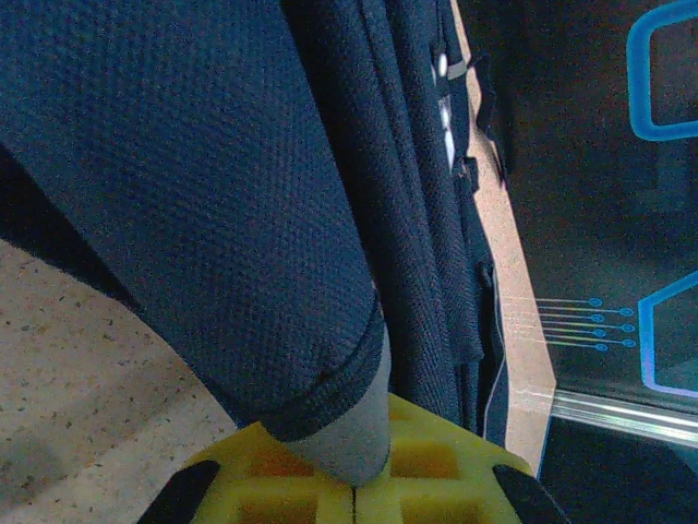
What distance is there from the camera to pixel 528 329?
655mm

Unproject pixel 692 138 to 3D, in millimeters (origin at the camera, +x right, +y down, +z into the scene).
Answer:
(345, -124, 423)

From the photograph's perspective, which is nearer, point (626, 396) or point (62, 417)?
point (62, 417)

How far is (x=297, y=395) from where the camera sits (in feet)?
0.170

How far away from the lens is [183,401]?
19.5 cm

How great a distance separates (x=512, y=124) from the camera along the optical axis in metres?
0.495

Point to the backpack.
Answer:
(218, 164)

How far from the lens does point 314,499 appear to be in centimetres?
5.6

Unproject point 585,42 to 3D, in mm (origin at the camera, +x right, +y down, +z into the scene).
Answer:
(228, -211, 404)

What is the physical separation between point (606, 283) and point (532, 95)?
30.0 centimetres

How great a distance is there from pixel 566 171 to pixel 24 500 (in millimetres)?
552

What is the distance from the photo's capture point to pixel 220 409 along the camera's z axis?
0.690 feet

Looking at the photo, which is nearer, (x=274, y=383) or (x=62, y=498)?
(x=274, y=383)

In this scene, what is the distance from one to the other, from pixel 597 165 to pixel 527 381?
34.2 cm

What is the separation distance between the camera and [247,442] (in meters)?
0.069

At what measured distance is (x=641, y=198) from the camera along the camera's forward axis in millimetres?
488

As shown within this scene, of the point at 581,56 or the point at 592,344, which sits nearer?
the point at 581,56

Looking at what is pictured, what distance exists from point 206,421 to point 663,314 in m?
0.640
